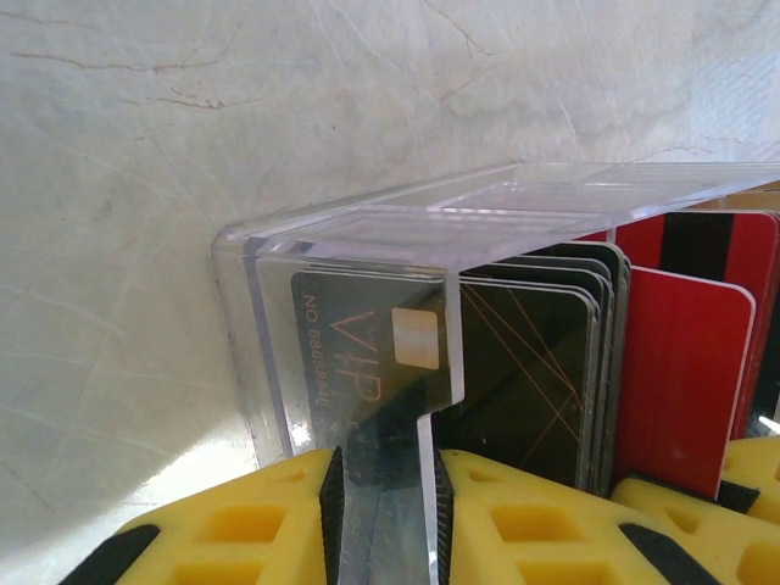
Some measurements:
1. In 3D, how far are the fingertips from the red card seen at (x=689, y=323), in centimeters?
6.0cm
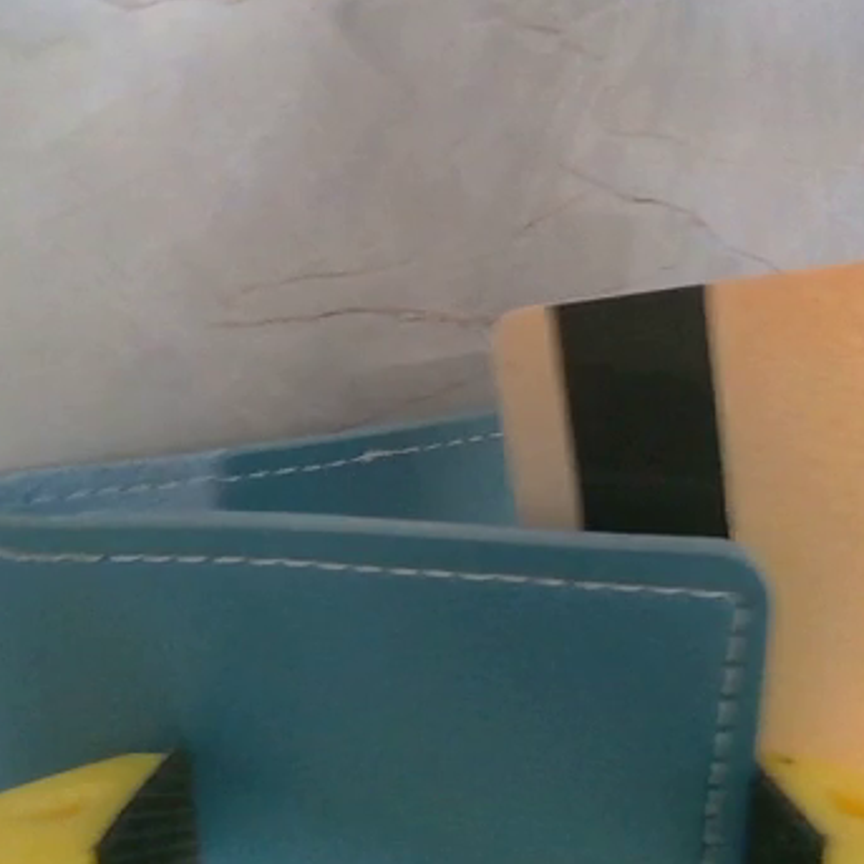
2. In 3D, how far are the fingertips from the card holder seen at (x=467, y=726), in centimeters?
1.3cm
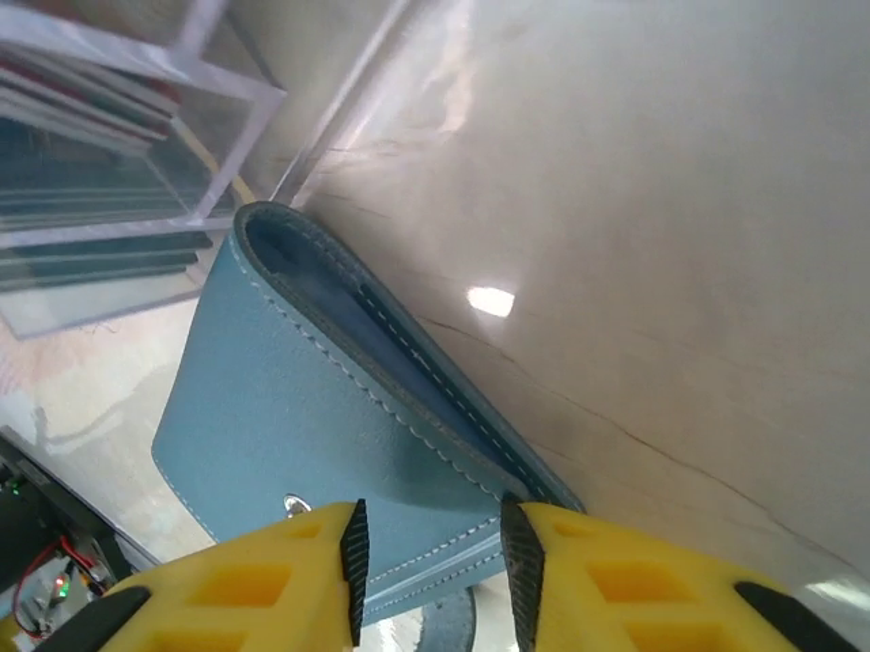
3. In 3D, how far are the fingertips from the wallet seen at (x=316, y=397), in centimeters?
3.3cm
